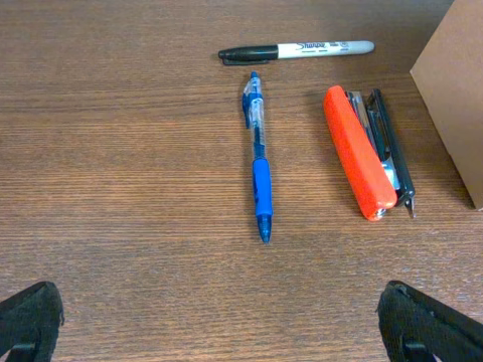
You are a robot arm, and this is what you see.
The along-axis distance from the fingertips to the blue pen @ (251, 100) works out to 18.4 cm.
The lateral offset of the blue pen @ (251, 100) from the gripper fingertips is 2.1 cm right.
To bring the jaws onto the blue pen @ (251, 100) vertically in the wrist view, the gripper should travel 1.8 cm up.
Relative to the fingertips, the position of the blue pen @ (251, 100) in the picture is higher.
